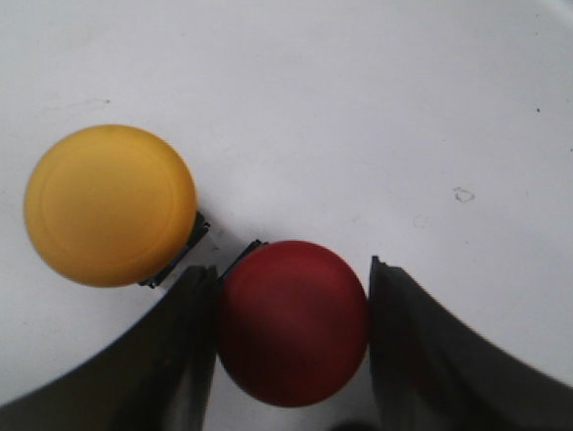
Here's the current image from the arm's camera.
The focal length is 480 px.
[INFO] the spot at pixel <461, 335> or the spot at pixel <320, 219> farther away: the spot at pixel <320, 219>
[INFO] the spot at pixel <502, 5> depth value: 224 mm
[INFO] depth reading for the spot at pixel <325, 314>: 117 mm
[INFO] the spot at pixel <316, 291> camera distance: 117 mm
[INFO] the spot at pixel <228, 39> observed depth: 200 mm
[INFO] camera depth of the spot at pixel <432, 160>: 209 mm
[INFO] Euclidean the spot at pixel <502, 5>–the spot at pixel <320, 219>: 137 mm
